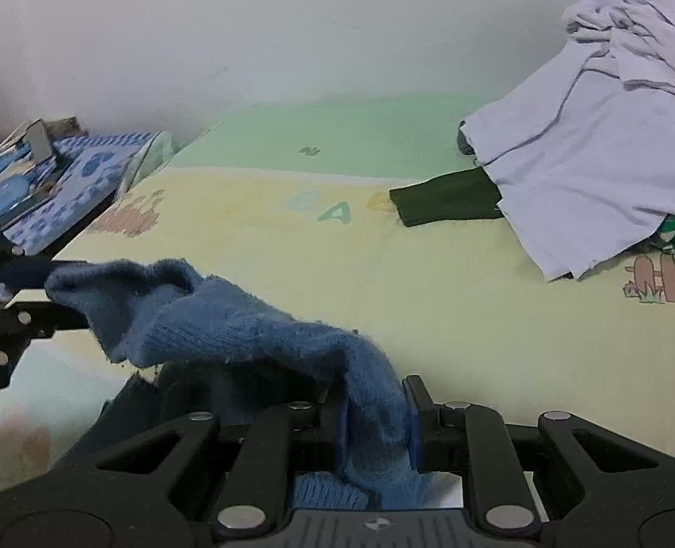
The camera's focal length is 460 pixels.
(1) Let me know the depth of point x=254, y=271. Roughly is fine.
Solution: Depth: 41 cm.
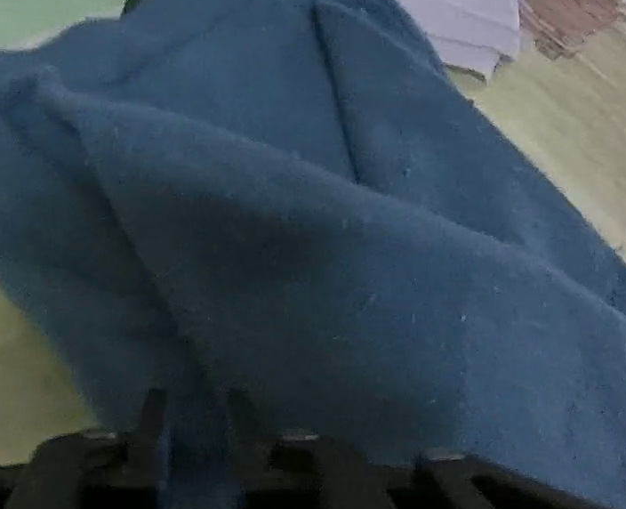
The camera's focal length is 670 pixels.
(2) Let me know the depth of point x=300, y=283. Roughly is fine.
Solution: Depth: 18 cm.
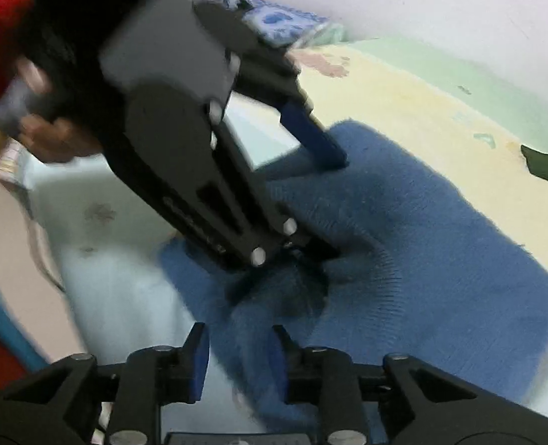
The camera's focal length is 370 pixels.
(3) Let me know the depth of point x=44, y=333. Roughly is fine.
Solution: Depth: 99 cm.
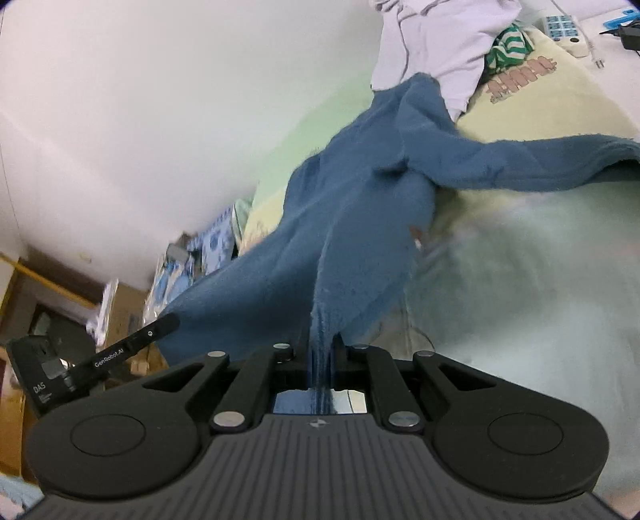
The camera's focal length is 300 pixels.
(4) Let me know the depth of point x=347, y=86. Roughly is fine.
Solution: Depth: 65 cm.
